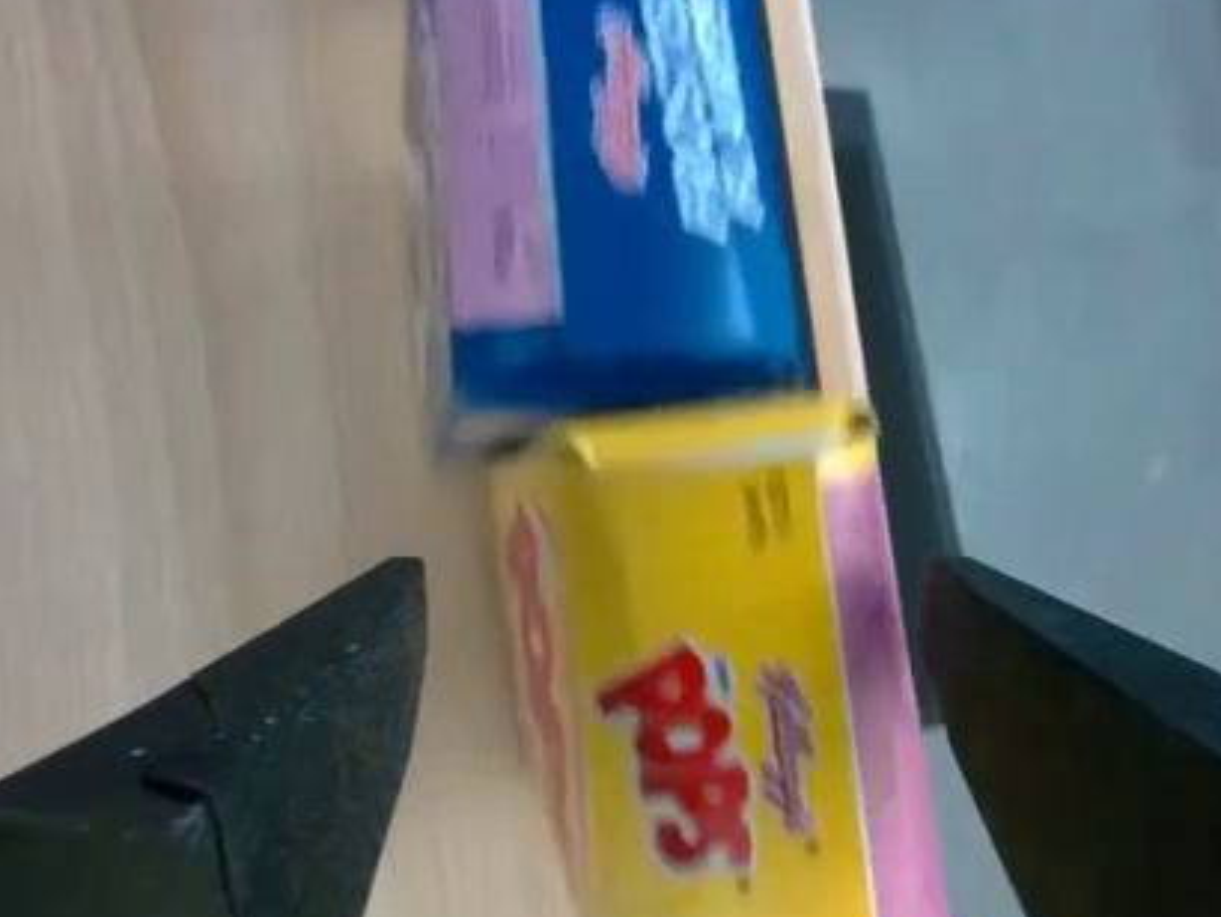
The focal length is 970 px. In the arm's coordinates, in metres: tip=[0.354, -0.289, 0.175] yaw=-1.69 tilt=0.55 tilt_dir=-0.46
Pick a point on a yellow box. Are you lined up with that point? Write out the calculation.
Yellow box: pixel (689, 519)
Going straight down, the gripper lands at: (705, 607)
Error right in the picture ≈ -0.003 m
Error up in the picture ≈ 0.010 m
Picture right, in the arm's axes = (cos(yaw), sin(yaw)) = (cos(-1.69), sin(-1.69)) = (-0.119, -0.993)
Picture up, in the arm's axes = (-sin(yaw), cos(yaw)) = (0.993, -0.119)
Move = error right · picture right + error up · picture up = -0.003 · (-0.119, -0.993) + 0.010 · (0.993, -0.119) = (0.010, 0.002) m
Target = tip + move = (0.354, -0.289) + (0.010, 0.002) = (0.364, -0.287) m
Distance to move = √(0.010² + 0.002²) = 0.010 m
Lined up (within 0.02 m)? 0.010 < 0.02, so yes
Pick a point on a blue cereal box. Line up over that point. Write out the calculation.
Blue cereal box: pixel (597, 102)
Going straight down, the gripper lands at: (705, 607)
Error right in the picture ≈ -0.014 m
Error up in the picture ≈ 0.056 m
Picture right, in the arm's axes = (cos(yaw), sin(yaw)) = (cos(-1.69), sin(-1.69)) = (-0.119, -0.993)
Picture up, in the arm's axes = (-sin(yaw), cos(yaw)) = (0.993, -0.119)
Move = error right · picture right + error up · picture up = -0.014 · (-0.119, -0.993) + 0.056 · (0.993, -0.119) = (0.057, 0.007) m
Target = tip + move = (0.354, -0.289) + (0.057, 0.007) = (0.411, -0.282) m
Distance to move = √(0.057² + 0.007²) = 0.057 m
Lined up before moving (within 0.02 m)? 0.057 ≥ 0.02, so no
